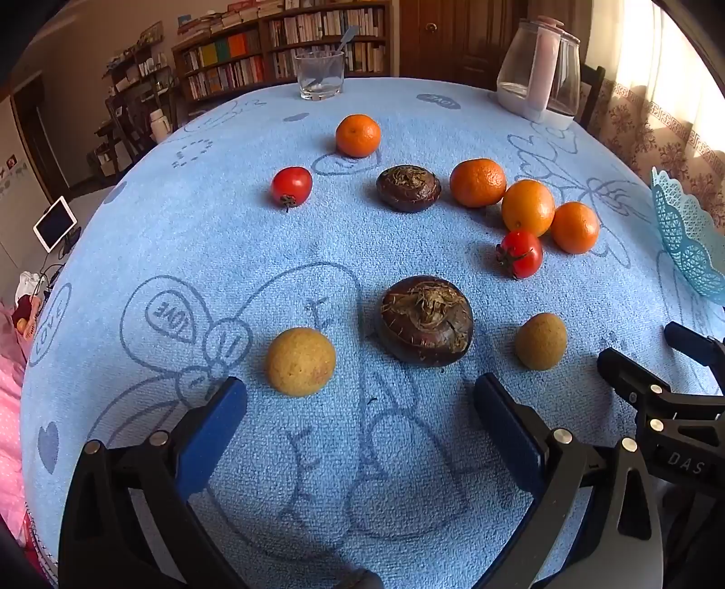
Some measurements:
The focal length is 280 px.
**Question:** Treating the image as a 2D array with row 0 at the bottom, is the red cherry tomato at pixel 519,254 in a lower-numbered row than the tan round fruit at pixel 300,356?
**Answer:** no

**Question:** Is a rightward move in the image the correct choice for getting from the tan round fruit at pixel 300,356 to the red cherry tomato at pixel 519,254?
**Answer:** yes

**Question:** If a caption for this image read 'the tan round fruit at pixel 300,356 is on the right, the red cherry tomato at pixel 519,254 is on the left', would the caption contain an error?
**Answer:** yes

